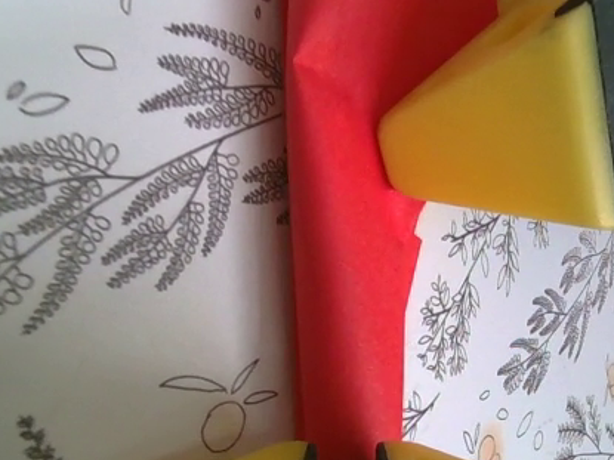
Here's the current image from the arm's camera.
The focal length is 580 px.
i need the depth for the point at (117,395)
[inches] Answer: About 3.2 inches.
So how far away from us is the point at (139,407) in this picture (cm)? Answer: Depth: 8.2 centimetres.
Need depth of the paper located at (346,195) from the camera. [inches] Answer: About 4.0 inches.
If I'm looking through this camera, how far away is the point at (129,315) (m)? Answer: Estimated at 0.082 metres.
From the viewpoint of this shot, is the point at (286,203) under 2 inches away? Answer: no
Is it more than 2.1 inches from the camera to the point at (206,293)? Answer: yes
